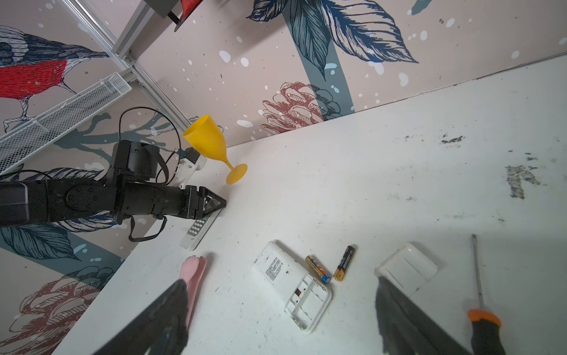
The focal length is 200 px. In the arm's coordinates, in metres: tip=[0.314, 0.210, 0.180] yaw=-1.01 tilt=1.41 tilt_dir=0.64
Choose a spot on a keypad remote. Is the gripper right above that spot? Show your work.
Keypad remote: pixel (199, 228)
Spot straight below the gripper: below the image
Offset right in the image: about -0.300 m
Offset up in the image: about 0.260 m
Image right, in the arm's axes = (cos(yaw), sin(yaw)) = (cos(-1.01), sin(-1.01)) = (0.532, -0.847)
Image up, in the arm's axes = (-sin(yaw), cos(yaw)) = (0.847, 0.532)
Move = offset right * image right + offset up * image up = -0.300 * (0.532, -0.847) + 0.260 * (0.847, 0.532) = (0.061, 0.392) m
Goal = tip + move = (0.314, 0.210) + (0.061, 0.392) = (0.375, 0.602) m
Length of the move = sqrt(0.061^2 + 0.392^2) = 0.397 m
Lined up (within 0.02 m)? 0.397 >= 0.02, so no
